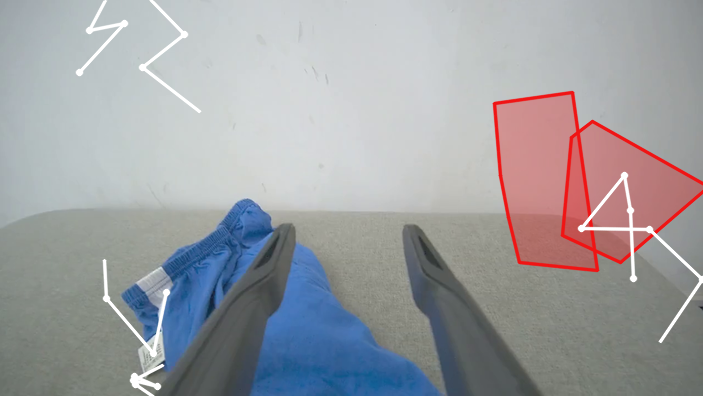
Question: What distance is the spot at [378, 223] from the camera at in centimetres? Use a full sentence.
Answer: The spot at [378, 223] appears at a camera distance of 41 centimeters.

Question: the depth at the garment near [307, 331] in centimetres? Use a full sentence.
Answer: The depth of the garment near [307, 331] is 20 centimeters.

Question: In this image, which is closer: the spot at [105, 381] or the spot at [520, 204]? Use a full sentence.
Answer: Between the spot at [105, 381] and the spot at [520, 204], the one that comes first in depth is the spot at [105, 381].

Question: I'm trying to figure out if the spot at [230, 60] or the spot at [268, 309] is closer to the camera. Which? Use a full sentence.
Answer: Of the spot at [230, 60] and the spot at [268, 309], nearest the camera position is the spot at [268, 309].

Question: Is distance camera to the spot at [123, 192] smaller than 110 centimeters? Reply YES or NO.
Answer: YES

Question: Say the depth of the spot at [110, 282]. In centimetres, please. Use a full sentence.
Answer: The camera depth at the spot at [110, 282] is 30 centimeters.

